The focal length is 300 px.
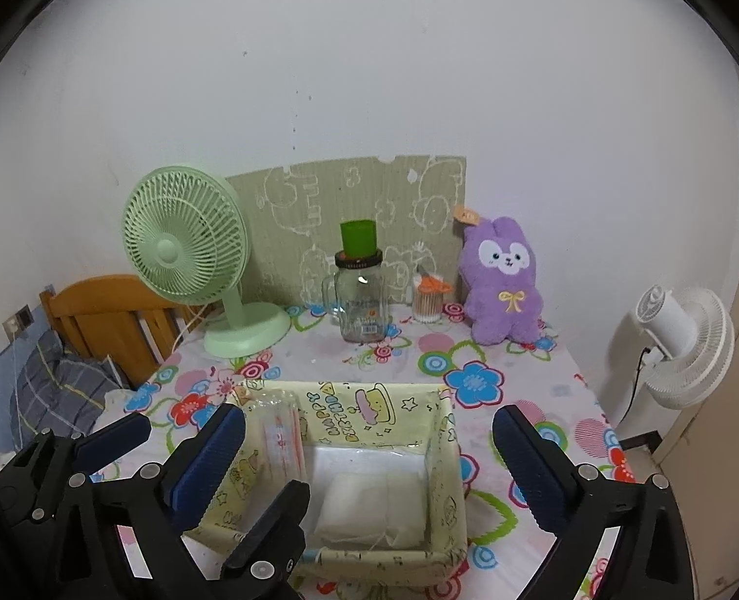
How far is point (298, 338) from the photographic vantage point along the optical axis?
1.635ft

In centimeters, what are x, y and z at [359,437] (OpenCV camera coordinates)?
(-0.9, 13.1, 26.5)

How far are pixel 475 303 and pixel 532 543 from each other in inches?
13.77

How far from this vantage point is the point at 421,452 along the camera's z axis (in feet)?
0.87

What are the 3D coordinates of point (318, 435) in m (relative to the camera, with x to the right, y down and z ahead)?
(-0.050, 0.132, 0.270)

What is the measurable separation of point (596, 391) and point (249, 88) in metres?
1.11

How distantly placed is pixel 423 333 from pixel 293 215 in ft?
1.05

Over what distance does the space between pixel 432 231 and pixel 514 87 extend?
0.33m

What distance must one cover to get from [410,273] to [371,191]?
170 mm

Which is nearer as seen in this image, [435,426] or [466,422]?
[435,426]

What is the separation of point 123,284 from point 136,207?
0.44 meters

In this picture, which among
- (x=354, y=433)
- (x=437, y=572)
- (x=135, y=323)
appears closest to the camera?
(x=437, y=572)

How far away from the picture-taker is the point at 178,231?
12.53 inches

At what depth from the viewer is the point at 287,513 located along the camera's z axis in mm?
78

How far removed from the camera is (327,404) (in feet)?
0.83

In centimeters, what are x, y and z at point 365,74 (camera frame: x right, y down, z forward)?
(-0.6, -38.7, 40.7)

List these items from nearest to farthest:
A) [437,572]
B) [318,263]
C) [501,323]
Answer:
1. [437,572]
2. [501,323]
3. [318,263]

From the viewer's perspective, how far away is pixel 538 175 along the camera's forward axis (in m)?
0.46

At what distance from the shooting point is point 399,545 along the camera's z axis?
170 millimetres

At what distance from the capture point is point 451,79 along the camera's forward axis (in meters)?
0.40

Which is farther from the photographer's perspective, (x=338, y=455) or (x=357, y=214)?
(x=357, y=214)

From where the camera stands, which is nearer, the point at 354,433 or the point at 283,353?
the point at 354,433

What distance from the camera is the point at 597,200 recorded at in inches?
17.79
